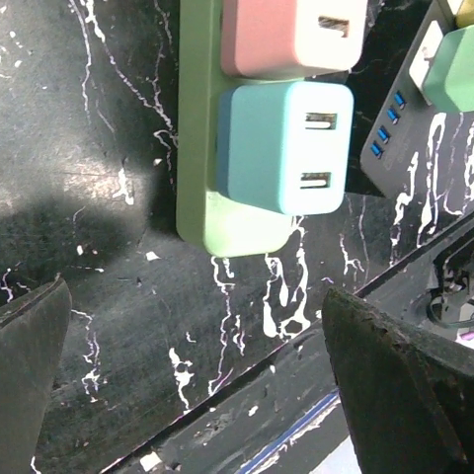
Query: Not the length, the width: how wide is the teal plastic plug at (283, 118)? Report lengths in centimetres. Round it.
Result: 5
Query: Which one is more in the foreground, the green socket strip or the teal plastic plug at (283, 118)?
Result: teal plastic plug
